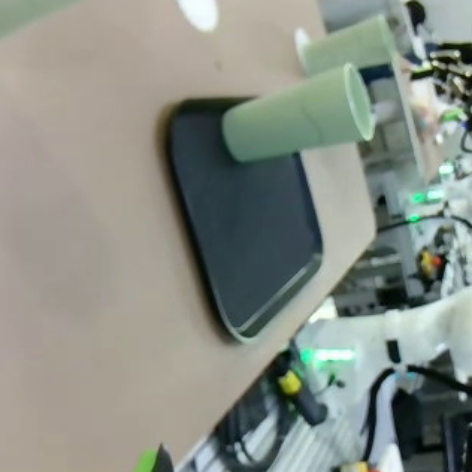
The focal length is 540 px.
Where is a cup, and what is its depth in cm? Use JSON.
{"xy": [327, 109], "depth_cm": 55.1}
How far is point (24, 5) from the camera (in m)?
0.233
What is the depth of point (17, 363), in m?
0.312
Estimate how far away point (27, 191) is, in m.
0.346
